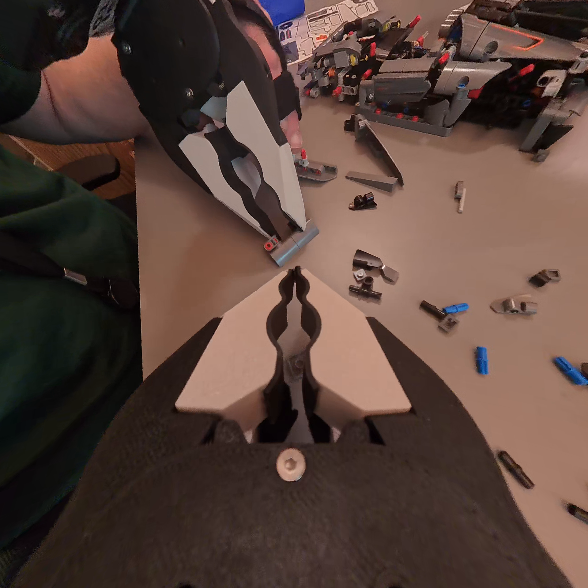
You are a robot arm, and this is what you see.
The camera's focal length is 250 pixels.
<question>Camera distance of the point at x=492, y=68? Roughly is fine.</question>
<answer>0.19 m.</answer>
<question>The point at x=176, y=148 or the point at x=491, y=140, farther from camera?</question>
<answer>The point at x=491, y=140.</answer>
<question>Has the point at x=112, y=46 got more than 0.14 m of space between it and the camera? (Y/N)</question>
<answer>Y.</answer>
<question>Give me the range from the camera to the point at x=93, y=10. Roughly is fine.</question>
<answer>0.11 m.</answer>
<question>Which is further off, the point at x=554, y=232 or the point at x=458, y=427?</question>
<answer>The point at x=554, y=232.</answer>
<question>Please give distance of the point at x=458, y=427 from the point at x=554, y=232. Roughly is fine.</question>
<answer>0.20 m.</answer>
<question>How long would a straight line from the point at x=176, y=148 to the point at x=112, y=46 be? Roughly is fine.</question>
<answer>0.17 m.</answer>
